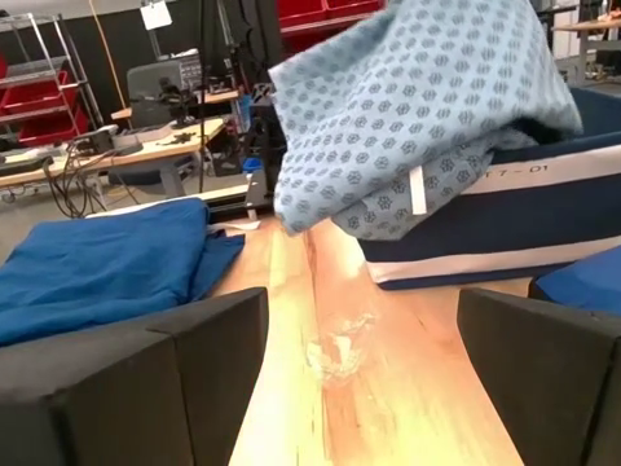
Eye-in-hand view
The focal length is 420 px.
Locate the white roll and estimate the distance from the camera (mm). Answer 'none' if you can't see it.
none
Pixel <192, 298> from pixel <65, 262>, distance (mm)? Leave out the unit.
166
